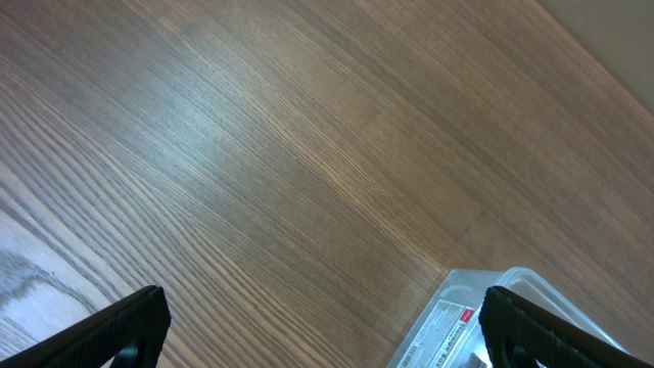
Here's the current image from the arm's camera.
| the container at [444, 342] lateral position vs fingertips | 9.6 centimeters right |
| gripper approach distance the container at [444, 342] | 11.7 centimeters |
| Wrist camera up/down from the gripper axis toward the container at [444, 342] | down |
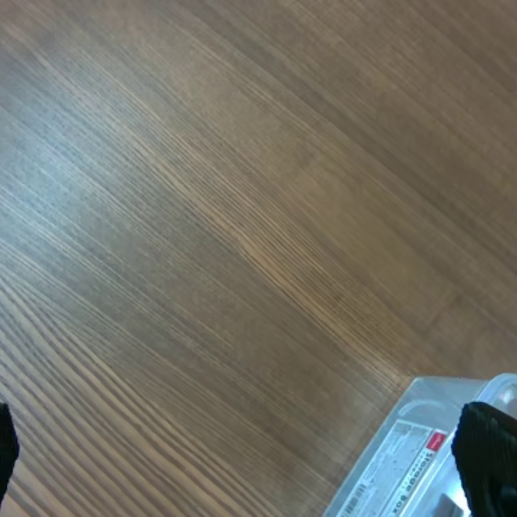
| the container at [402, 481] lateral position vs fingertips | 9.6 centimeters right |
| gripper approach distance the container at [402, 481] | 11.6 centimeters |
| Wrist camera up/down from the gripper axis toward the container at [402, 481] | down |
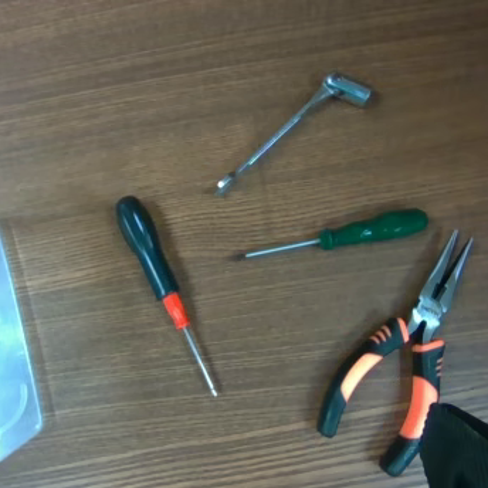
| the bare-metal L-shaped key at [338, 87] lateral position vs fingertips | 10.2 centimeters right |
| gripper approach distance the bare-metal L-shaped key at [338, 87] | 28.6 centimeters |
| Wrist camera up/down from the gripper axis toward the bare-metal L-shaped key at [338, 87] | up |
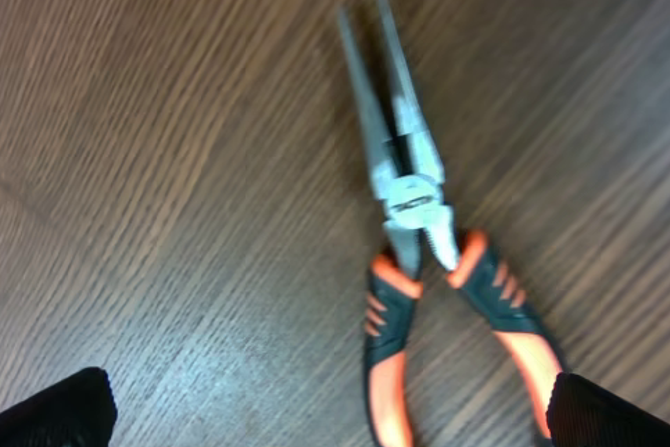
| the orange pliers at [407, 172] lateral position vs fingertips | 2.2 centimeters right |
| gripper approach distance the orange pliers at [407, 172] | 5.6 centimeters |
| Wrist camera up/down from the gripper axis toward the orange pliers at [407, 172] | up |
